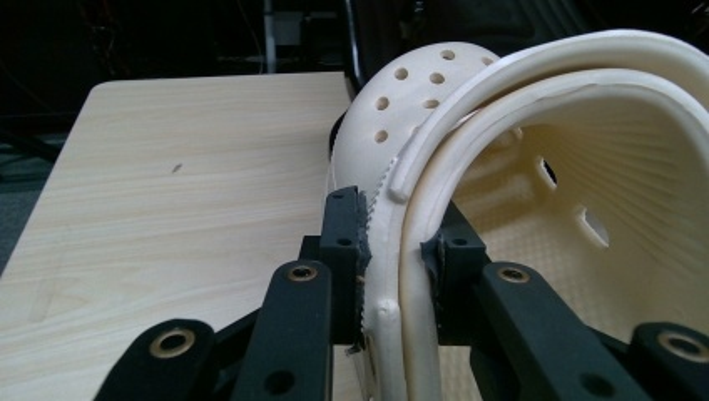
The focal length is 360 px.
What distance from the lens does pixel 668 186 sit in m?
0.108

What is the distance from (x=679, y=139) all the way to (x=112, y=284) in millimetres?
312

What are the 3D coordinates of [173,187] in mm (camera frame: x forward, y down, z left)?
(338, -11, 169)

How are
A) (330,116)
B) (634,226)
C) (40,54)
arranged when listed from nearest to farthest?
(634,226)
(330,116)
(40,54)

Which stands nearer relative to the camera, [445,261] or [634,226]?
[445,261]

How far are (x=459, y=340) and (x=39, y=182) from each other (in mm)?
1523

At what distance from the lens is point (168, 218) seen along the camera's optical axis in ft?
1.012

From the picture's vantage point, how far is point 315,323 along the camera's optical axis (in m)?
0.059

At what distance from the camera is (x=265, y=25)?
1.580 meters

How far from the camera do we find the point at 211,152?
1.264 ft

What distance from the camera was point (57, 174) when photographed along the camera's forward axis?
1.104ft

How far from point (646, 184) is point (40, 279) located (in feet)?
1.145

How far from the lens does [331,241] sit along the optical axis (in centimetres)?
8.1

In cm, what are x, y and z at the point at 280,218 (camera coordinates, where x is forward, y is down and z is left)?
(32.2, 1.6, 6.4)

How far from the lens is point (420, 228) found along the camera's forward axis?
84 millimetres

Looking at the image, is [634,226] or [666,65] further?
[634,226]

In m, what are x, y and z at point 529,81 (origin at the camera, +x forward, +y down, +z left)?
(0.087, -0.029, -0.043)

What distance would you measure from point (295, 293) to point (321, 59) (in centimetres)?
127.0

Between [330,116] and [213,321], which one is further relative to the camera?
[330,116]

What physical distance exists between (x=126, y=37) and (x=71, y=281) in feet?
5.894

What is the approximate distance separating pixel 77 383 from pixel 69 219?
14.9 cm

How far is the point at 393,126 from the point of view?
133mm

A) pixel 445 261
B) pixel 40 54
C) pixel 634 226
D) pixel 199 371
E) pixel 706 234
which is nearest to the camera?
pixel 199 371
